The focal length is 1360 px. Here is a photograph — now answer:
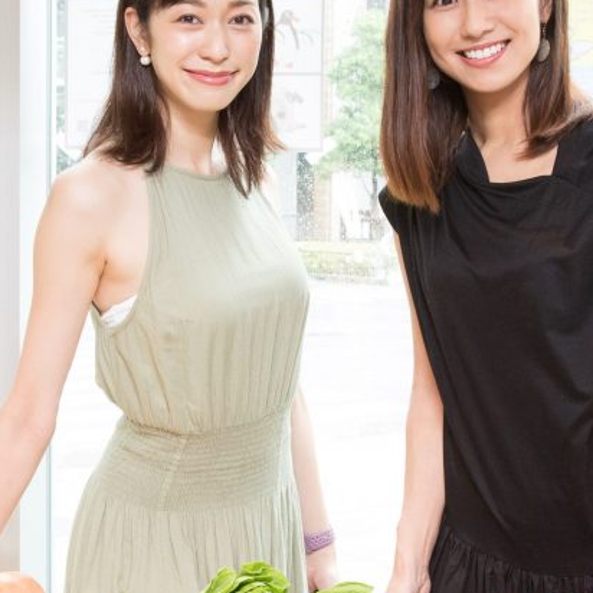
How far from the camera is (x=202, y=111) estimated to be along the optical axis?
224cm

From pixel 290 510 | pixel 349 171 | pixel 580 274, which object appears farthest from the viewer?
pixel 349 171

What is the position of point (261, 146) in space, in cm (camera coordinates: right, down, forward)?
(-6, -26, 233)

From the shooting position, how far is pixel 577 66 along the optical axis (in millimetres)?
2895

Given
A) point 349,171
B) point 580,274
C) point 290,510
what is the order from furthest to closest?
point 349,171 > point 290,510 > point 580,274

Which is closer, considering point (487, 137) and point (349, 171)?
point (487, 137)

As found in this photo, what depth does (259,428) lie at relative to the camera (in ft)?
7.27

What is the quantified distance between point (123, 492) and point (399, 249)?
1.91ft

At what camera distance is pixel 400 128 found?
199 cm

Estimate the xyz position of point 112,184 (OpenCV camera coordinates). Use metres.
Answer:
(-0.28, -0.17, 2.12)

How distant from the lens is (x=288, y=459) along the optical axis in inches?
91.1

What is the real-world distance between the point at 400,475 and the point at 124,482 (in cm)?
106

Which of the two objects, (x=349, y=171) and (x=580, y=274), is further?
(x=349, y=171)

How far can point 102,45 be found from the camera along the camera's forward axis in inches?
125

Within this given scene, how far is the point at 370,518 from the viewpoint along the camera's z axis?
3.15 meters

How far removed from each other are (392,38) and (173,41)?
0.35m

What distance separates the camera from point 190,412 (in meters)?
2.12

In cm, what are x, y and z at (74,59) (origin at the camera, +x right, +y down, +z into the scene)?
(-51, -54, 317)

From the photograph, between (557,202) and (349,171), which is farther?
(349,171)

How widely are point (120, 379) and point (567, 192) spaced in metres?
0.75

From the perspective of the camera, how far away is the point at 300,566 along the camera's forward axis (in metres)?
2.31

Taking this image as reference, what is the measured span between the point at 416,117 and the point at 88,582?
0.89 metres

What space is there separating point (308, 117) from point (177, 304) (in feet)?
3.56
